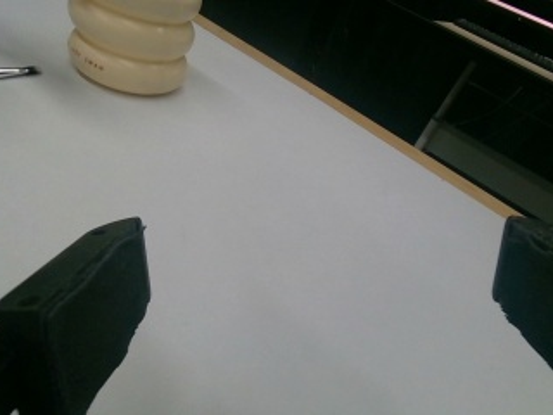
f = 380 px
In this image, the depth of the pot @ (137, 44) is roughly 30 cm.
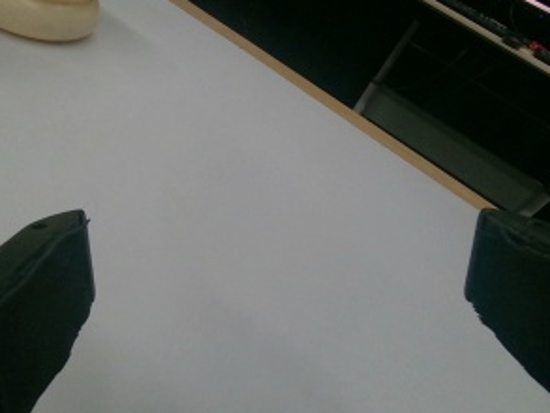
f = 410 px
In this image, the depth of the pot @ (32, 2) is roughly 27 cm.
